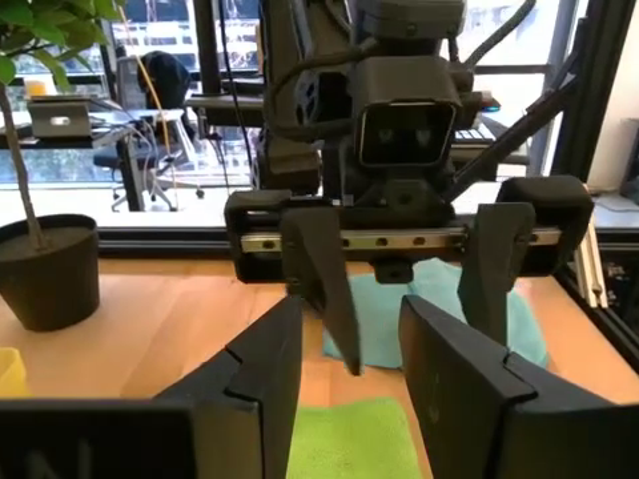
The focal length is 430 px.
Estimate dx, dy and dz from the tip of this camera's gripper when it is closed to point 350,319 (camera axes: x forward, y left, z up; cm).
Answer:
(7.9, -0.5, -1.5)

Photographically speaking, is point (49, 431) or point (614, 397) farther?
point (614, 397)

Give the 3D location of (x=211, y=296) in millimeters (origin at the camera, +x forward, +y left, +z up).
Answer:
(524, 133, -69)

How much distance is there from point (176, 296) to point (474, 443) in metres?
0.50

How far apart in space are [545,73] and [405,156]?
3171mm

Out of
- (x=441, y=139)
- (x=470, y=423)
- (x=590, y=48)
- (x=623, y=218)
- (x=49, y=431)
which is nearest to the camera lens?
(x=49, y=431)

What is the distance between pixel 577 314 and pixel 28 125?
2002mm

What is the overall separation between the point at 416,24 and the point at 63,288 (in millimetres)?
421

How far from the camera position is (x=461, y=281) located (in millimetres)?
229

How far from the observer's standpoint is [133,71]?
2910 millimetres

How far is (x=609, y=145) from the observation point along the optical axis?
291.5 centimetres

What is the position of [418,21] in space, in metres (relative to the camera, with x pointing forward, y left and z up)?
(0.207, -0.047, 0.104)

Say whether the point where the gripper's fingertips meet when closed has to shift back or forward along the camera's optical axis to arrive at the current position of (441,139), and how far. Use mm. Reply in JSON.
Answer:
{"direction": "forward", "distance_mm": 113}

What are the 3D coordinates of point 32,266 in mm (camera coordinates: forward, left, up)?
(412, 279, -27)

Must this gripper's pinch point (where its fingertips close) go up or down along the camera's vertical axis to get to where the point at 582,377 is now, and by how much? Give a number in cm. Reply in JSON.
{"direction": "down", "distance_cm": 10.6}

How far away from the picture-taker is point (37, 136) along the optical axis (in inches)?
65.27

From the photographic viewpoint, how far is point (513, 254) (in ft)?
0.74

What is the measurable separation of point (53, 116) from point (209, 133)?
0.96m

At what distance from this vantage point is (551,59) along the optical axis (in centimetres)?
282.3

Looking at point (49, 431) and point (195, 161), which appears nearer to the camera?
point (49, 431)

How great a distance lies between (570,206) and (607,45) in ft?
1.15

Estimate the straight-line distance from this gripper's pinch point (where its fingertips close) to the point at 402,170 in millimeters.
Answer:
147

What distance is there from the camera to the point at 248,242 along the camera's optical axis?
237 mm

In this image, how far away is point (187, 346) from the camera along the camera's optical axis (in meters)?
0.44

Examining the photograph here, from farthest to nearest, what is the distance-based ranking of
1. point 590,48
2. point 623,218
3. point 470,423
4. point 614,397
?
point 623,218
point 590,48
point 614,397
point 470,423

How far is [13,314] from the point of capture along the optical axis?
0.49 meters

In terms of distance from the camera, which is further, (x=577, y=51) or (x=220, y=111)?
(x=220, y=111)
